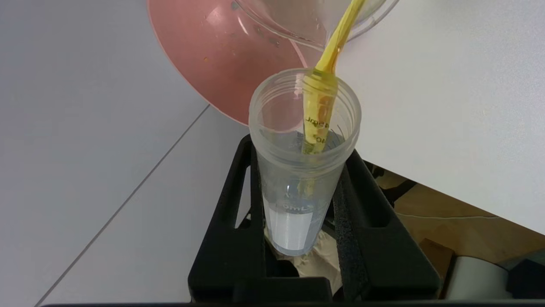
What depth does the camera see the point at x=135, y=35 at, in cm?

28.4cm

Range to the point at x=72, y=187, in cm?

29.4cm

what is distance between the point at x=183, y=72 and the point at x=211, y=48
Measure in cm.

3.5cm

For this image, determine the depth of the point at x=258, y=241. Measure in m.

0.076m

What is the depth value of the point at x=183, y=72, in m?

0.262m

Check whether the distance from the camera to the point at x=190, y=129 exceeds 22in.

Nope

